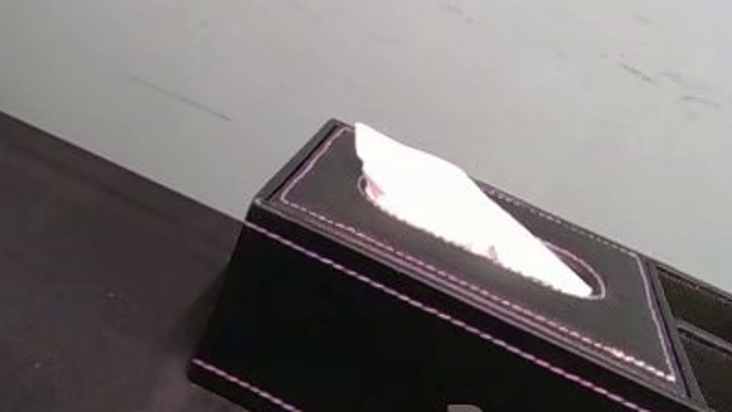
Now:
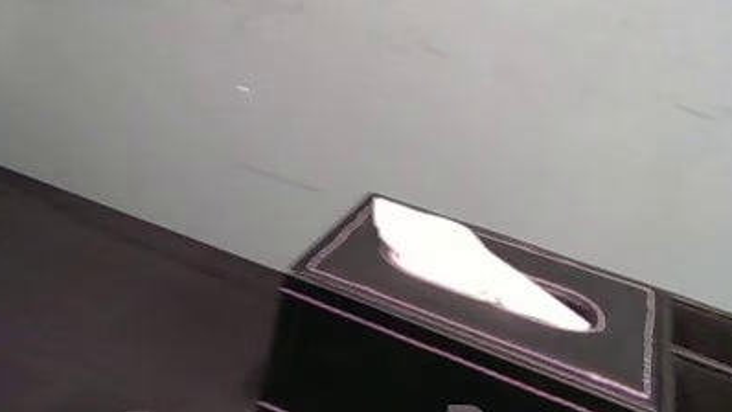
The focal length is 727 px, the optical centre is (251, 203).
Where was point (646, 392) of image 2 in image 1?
[670, 374]
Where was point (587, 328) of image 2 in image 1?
[590, 294]
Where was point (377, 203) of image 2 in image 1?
[358, 129]
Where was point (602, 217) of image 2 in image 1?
[530, 176]
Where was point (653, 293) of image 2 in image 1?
[639, 259]
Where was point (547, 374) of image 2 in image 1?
[567, 347]
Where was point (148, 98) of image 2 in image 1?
out of view
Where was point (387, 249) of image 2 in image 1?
[367, 184]
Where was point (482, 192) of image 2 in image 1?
[411, 138]
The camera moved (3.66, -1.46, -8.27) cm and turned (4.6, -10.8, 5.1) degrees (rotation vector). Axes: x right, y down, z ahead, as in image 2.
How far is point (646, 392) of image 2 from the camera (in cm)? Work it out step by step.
Same point in image 1: (670, 374)
Lens distortion: small
With the camera's turn undone = (670, 374) rotated by (-4.6, 10.8, -5.1) degrees = (910, 416)
Disparity in x = 910 - 646 = 264 px
Pixels from centre = 910 - 251 = 659 px
Depth = (focal length * move right - pixels from centre * move ahead) / disparity = (727 * 3.66 - 659 * (-8.27)) / 264 = (2660.82 - (-5449.93)) / 264 = 8110.75 / 264 = 30.7 cm
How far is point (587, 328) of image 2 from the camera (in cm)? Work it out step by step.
Same point in image 1: (590, 294)
Lens distortion: small
With the camera's turn undone = (590, 294) rotated by (-4.6, 10.8, -5.1) degrees = (792, 327)
Disparity in x = 792 - 587 = 205 px
Pixels from centre = 792 - 251 = 541 px
Depth = (focal length * move right - pixels from centre * move ahead) / disparity = (727 * 3.66 - 541 * (-8.27)) / 205 = (2660.82 - (-4474.07)) / 205 = 7134.89 / 205 = 34.8 cm
